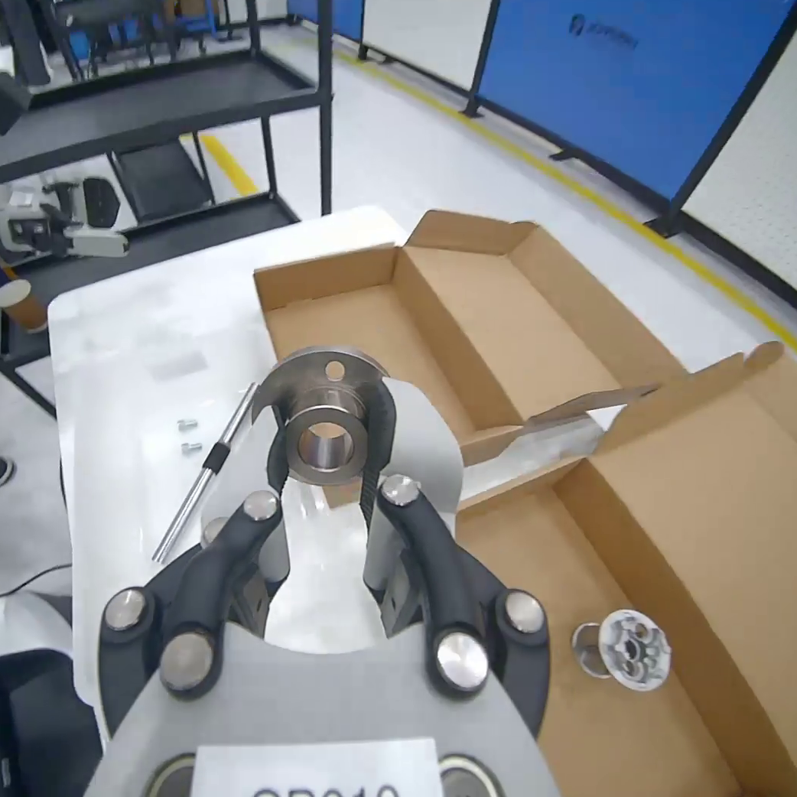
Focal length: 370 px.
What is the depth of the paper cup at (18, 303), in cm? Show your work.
True span ~ 11.2 cm
Edge pixels: (6, 284), (35, 331)
Span in pixels = sqrt((35 - 6)**2 + (331 - 284)**2) = 55 px
Distance = focal length * true span / span in pixels = 370 * 11.2 / 55 = 75.3 cm
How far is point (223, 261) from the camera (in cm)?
59.4
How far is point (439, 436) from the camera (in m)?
0.099
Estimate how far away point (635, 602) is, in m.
0.329
